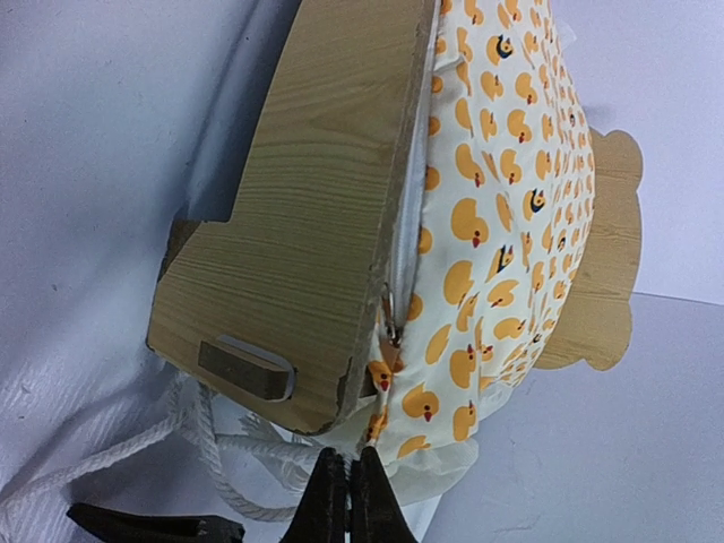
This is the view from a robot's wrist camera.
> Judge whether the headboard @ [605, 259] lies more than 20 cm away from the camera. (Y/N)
Y.
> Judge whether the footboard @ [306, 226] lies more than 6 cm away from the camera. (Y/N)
Y.
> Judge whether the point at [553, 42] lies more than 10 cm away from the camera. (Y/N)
Y.
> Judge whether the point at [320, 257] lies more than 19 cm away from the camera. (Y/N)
N.
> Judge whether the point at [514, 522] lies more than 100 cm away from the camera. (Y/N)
N.
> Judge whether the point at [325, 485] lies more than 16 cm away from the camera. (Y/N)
N.
